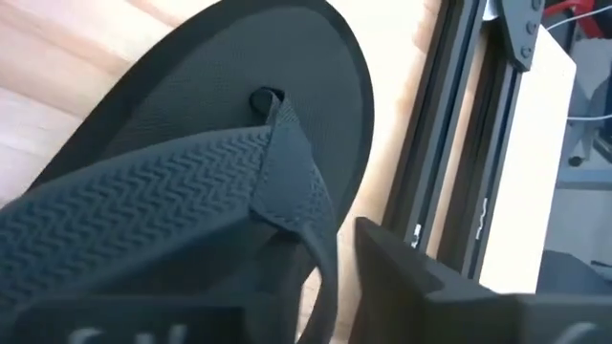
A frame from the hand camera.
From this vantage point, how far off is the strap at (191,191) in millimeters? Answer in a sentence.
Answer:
The depth at the strap at (191,191) is 79 mm.
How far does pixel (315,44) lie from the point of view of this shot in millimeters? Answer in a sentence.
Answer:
The estimated depth of pixel (315,44) from the camera is 141 mm.
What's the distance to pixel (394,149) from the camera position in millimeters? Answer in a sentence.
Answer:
The distance from the camera to pixel (394,149) comes out to 193 mm.
